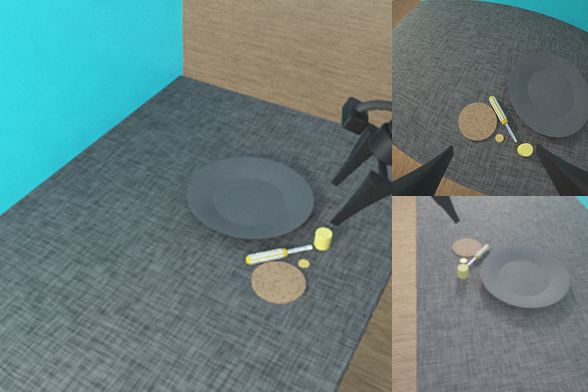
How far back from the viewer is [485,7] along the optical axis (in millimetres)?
516

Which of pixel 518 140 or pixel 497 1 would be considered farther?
pixel 497 1

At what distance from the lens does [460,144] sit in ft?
0.990

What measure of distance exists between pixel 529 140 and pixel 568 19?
0.559 meters

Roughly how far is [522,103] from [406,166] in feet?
4.505

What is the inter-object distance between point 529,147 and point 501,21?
1.528 ft

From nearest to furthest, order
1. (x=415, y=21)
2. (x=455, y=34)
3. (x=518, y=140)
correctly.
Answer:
(x=518, y=140) → (x=455, y=34) → (x=415, y=21)

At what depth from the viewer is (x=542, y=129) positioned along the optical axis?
0.957 feet

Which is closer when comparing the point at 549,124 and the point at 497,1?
the point at 549,124

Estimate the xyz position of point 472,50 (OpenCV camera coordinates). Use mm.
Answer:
(-58, -153, 410)

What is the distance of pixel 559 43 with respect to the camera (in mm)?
423

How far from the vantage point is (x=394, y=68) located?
40.0 centimetres

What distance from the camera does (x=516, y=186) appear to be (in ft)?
0.849

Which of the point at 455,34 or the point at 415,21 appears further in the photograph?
the point at 415,21

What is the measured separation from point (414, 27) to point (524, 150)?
65.3 cm

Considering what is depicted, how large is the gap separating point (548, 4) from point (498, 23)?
0.254m

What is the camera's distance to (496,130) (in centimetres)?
31.3

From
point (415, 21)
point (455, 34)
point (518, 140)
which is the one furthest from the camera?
point (415, 21)

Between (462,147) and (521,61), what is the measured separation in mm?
281

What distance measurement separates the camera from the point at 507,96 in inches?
13.64

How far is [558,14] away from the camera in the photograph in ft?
1.526

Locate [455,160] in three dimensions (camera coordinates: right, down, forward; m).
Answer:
(-0.084, 0.150, 0.286)

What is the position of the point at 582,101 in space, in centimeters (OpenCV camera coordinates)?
(27.0, 0.9, 32.1)
